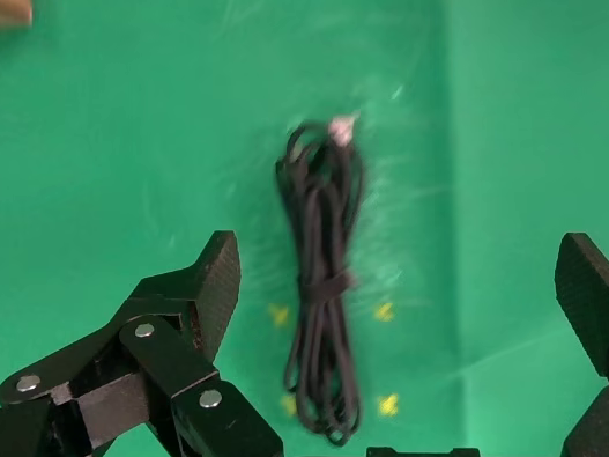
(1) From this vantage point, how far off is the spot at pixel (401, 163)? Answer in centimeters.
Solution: 27.8 cm
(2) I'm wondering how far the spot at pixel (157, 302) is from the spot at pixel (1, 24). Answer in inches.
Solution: 10.2 in
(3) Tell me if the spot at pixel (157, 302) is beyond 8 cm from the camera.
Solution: yes
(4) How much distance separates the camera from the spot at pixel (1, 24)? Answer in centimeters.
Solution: 30.1 cm
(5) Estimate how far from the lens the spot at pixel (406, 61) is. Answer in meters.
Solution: 0.270 m
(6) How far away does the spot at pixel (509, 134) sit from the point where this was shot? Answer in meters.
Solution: 0.266 m
